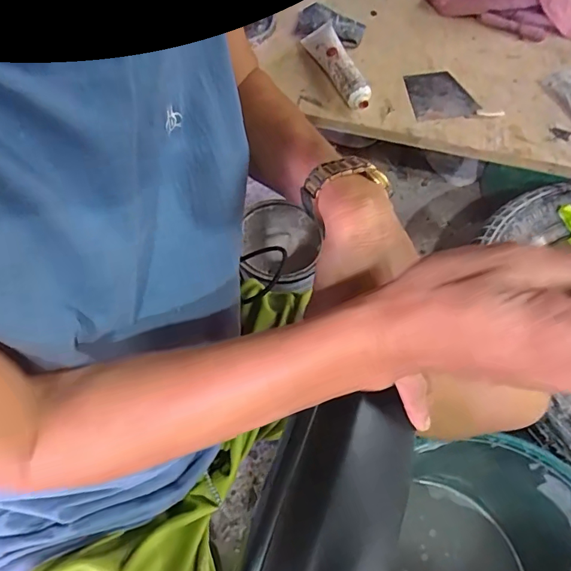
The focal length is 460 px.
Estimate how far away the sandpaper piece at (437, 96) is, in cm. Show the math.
Endpoints: (413, 111), (479, 105)
Actual size ≈ 9.9 cm
Size in pixels = √((479 − 413)² + (111 − 105)²) = 66 px
Distance from the camera = focal length × actual size / size in pixels = 460 × 9.9 / 66 = 69.0 cm
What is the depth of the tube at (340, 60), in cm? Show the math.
Endpoints: (313, 31), (366, 107)
Actual size ≈ 13.5 cm
Size in pixels = √((366 − 313)² + (107 − 31)²) = 93 px
Distance from the camera = focal length × actual size / size in pixels = 460 × 13.5 / 93 = 66.8 cm
